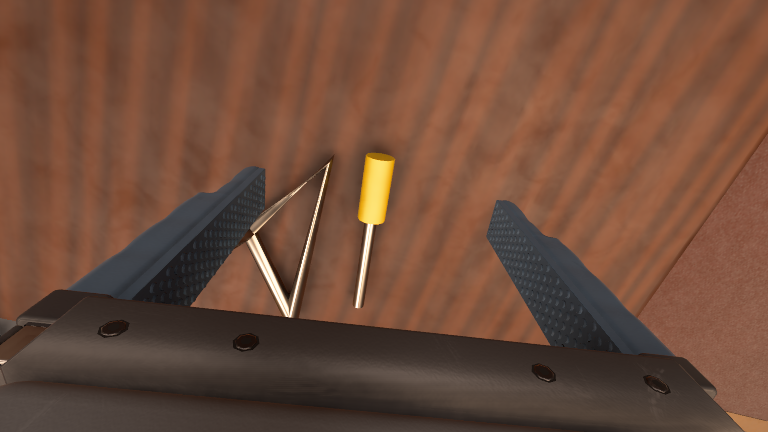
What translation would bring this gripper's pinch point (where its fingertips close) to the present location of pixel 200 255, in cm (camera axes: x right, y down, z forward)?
(-6.2, 2.1, -8.0)

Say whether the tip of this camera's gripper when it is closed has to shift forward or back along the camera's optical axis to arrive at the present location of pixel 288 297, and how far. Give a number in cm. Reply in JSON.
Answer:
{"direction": "forward", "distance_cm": 17.7}

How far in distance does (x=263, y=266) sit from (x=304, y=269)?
4.0cm

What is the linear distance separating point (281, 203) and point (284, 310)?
0.387 feet

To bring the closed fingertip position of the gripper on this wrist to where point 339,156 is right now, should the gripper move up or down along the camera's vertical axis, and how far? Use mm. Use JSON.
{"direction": "up", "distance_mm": 48}

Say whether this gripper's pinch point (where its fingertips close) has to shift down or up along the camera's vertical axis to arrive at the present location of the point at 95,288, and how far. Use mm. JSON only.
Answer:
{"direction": "down", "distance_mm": 25}

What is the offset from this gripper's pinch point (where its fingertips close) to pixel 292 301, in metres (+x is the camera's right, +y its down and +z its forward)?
(-0.093, 0.096, 0.171)

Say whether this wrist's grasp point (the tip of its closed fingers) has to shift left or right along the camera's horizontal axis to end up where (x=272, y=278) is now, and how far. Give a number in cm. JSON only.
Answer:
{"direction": "left", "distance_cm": 11.0}

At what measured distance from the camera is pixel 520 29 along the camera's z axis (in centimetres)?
29.5

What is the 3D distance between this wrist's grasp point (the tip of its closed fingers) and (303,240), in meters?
0.18

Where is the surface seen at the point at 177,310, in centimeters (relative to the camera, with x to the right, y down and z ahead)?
(-4.2, 1.9, 7.4)

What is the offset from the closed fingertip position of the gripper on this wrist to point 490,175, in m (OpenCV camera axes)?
(0.102, -0.031, 0.135)

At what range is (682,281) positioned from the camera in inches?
50.98

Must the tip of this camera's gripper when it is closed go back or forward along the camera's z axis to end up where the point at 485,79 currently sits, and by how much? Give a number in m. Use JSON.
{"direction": "forward", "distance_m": 0.102}

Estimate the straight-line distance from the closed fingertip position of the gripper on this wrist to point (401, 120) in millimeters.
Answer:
139

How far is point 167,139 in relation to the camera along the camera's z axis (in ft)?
1.08

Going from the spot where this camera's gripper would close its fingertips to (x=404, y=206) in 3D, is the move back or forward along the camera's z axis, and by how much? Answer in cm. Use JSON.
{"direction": "forward", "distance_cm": 14.7}

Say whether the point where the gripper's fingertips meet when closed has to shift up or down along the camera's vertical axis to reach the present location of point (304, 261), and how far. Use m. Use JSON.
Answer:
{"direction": "down", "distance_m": 0.052}

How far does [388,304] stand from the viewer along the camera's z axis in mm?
401
